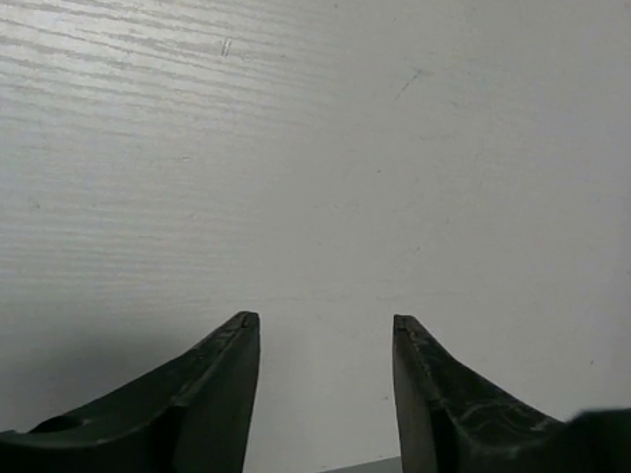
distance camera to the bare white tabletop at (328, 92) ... 26.0 centimeters.
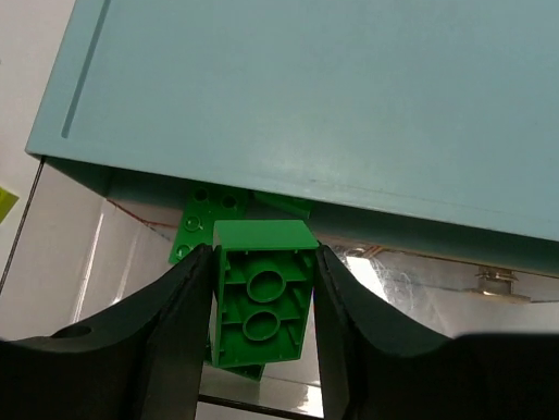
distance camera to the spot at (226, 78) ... 18.5 centimeters.
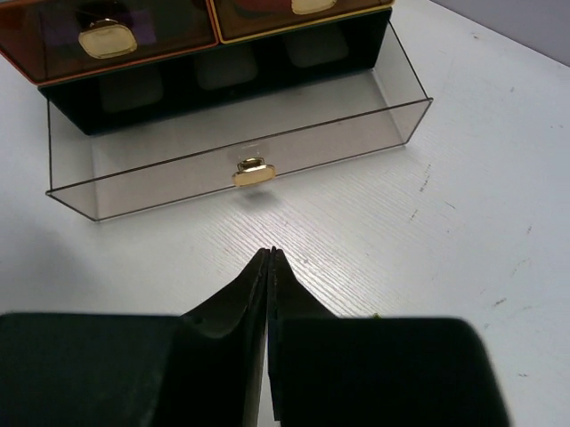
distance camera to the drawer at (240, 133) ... 37.5 centimeters.
